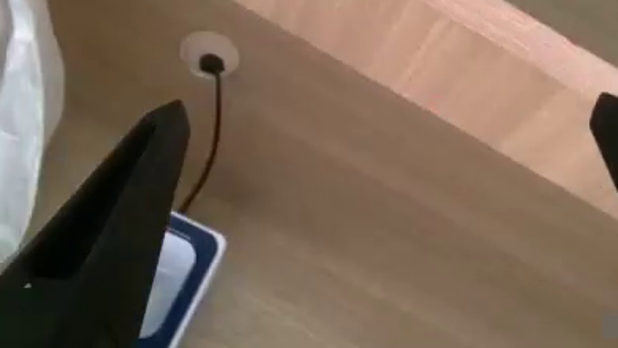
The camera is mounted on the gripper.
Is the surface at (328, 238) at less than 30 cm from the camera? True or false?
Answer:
False
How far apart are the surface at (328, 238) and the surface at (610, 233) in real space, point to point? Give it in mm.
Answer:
Roughly 341 mm.
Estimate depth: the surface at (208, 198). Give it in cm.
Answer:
It's roughly 46.0 cm from the lens.
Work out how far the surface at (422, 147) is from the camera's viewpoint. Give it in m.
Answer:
0.551 m from the camera.
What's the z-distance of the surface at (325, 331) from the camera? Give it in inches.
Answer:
It's roughly 17.3 in from the lens.
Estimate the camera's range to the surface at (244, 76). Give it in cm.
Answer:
It's roughly 52.5 cm from the lens.
